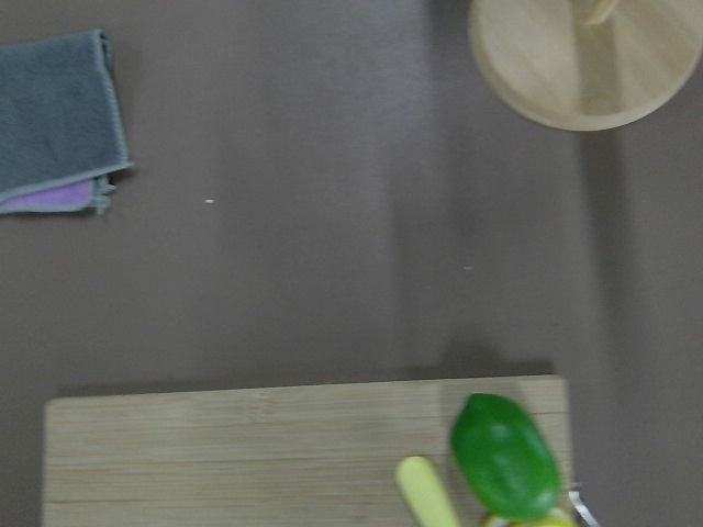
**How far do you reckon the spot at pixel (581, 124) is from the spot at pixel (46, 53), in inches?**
15.2in

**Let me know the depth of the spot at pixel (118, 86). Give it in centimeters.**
38.1cm

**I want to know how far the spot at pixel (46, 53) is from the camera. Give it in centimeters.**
37.2cm

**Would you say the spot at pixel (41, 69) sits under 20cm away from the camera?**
no

